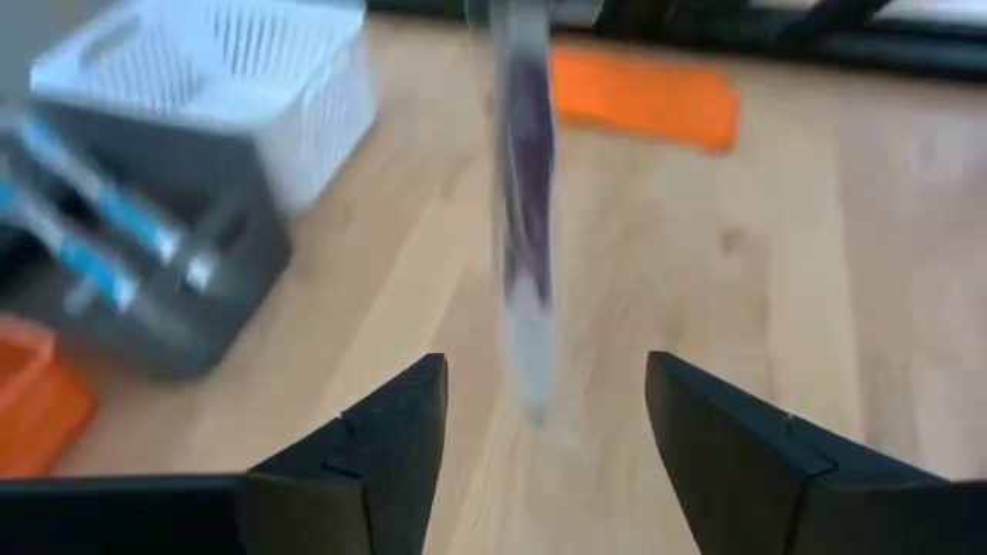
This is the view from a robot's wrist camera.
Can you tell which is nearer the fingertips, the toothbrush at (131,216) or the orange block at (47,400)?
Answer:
That's the orange block.
